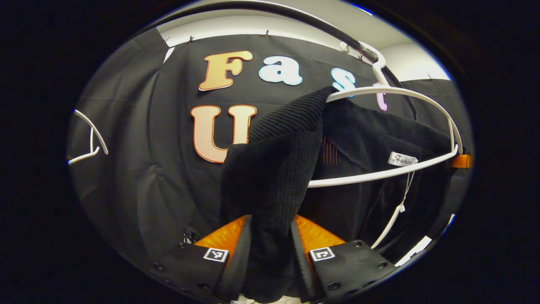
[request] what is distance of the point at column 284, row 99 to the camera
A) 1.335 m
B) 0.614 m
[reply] B) 0.614 m
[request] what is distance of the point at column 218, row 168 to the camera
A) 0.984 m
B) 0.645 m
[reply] B) 0.645 m
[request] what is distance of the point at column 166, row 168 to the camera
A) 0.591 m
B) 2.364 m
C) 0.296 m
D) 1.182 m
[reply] A) 0.591 m
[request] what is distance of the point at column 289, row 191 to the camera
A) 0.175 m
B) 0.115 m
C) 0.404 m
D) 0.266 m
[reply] B) 0.115 m
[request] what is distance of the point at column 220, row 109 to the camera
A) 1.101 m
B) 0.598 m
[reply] B) 0.598 m
